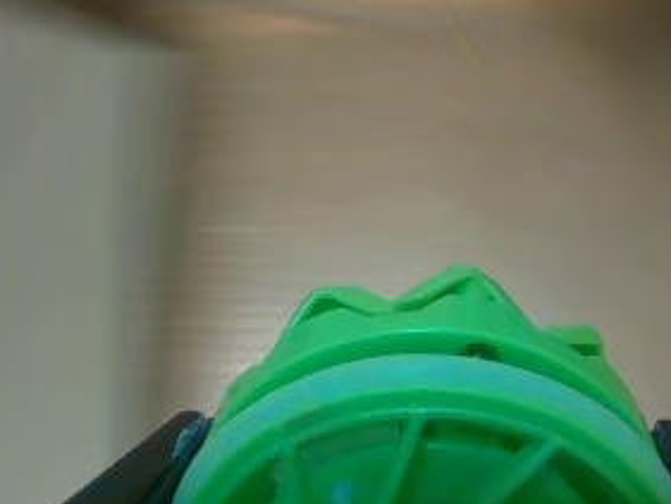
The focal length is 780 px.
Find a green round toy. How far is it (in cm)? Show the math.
Location: (423, 490)
Edges: (201, 449), (653, 449)
Size in pixels = 653 - 201 = 452 px
True size ≈ 4.4 cm
Distance from the camera = focal length · true size / size in pixels = 780 · 4.4 / 452 = 7.6 cm
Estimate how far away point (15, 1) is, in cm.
27.8
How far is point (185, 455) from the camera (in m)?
0.078
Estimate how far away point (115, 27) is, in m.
0.271
